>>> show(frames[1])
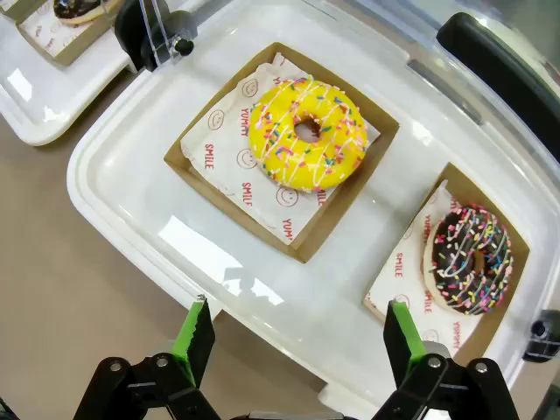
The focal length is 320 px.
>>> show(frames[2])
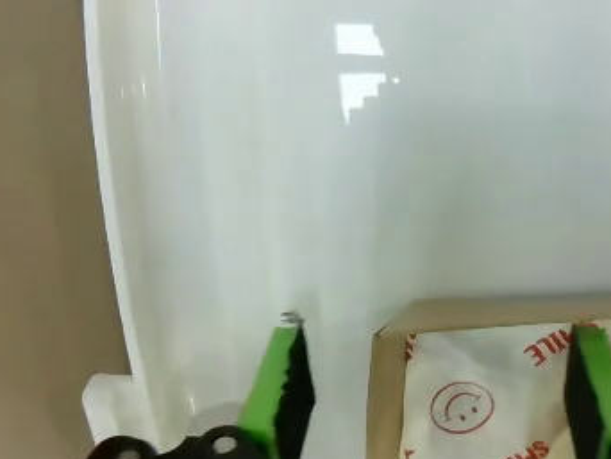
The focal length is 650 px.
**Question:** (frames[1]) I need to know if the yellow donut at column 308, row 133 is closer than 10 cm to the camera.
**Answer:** Nope

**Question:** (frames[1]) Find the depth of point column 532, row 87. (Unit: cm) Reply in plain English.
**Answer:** It's about 6.6 cm away.

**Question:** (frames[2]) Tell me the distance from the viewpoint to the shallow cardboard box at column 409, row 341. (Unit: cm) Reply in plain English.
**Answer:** The shallow cardboard box at column 409, row 341 sits about 16.6 cm away.

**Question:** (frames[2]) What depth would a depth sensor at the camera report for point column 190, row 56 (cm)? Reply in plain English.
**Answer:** Its depth is about 15.3 cm.

